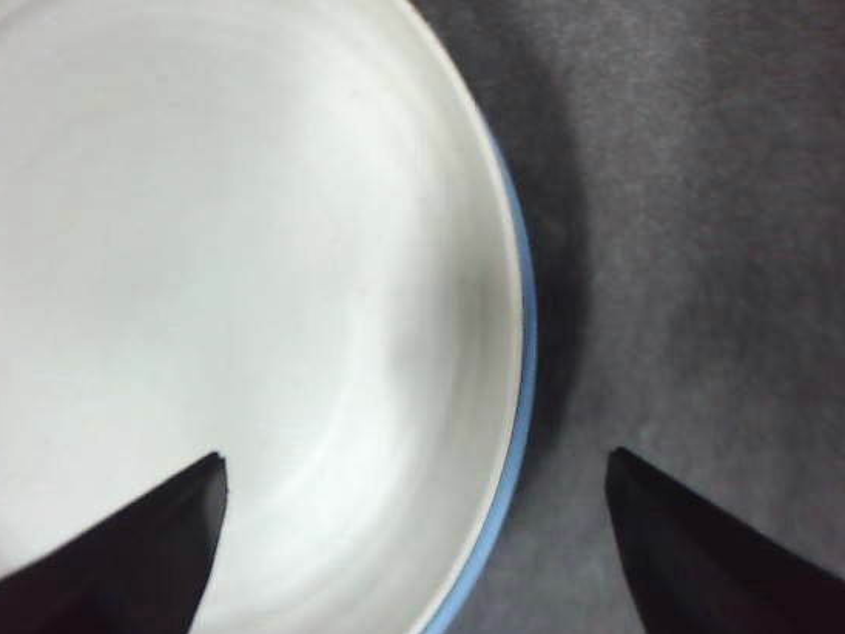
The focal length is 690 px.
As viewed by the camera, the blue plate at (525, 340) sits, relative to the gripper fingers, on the right.
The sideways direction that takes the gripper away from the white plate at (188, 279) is right.
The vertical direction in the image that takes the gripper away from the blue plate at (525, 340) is down.
